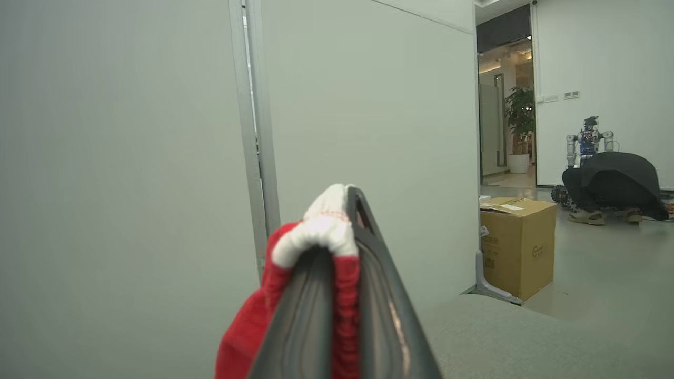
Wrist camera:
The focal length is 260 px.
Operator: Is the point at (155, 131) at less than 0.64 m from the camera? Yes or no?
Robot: Yes.
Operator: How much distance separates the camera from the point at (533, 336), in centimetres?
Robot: 44.7 cm.
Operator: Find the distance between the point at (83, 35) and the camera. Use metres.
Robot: 0.296 m.
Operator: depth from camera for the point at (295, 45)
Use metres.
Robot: 0.450 m.
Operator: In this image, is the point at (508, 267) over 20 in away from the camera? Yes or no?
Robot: Yes.
